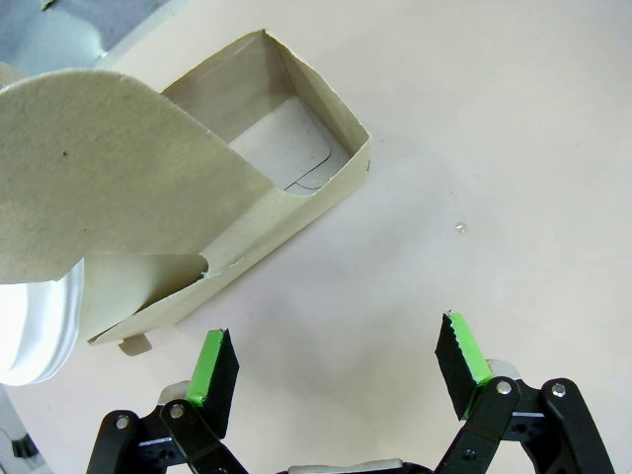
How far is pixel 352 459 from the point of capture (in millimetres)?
230

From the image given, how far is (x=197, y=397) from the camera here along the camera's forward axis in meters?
0.097

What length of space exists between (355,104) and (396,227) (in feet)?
0.306

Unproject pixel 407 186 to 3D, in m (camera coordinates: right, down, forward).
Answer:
(0.062, -0.038, 0.236)

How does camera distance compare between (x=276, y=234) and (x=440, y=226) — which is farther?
(x=440, y=226)

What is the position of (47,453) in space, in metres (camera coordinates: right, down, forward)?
(-0.307, 0.242, 0.272)

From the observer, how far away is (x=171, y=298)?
185 mm

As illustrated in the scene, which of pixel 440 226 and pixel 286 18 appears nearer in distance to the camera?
pixel 440 226

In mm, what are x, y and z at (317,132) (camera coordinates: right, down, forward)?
(1, -78, 246)

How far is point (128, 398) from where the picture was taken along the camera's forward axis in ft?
0.847

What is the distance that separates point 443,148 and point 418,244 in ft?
0.230

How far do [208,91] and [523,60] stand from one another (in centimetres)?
23.9

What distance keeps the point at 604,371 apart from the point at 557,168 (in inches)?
6.57

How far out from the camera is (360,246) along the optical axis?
238 millimetres

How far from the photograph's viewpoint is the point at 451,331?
121mm

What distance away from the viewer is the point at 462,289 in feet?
0.744

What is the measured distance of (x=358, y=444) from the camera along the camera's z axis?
230 millimetres

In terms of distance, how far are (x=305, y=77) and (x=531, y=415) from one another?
19.9cm

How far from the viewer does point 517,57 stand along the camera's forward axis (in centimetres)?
22.7

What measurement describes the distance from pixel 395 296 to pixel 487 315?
2.63 inches
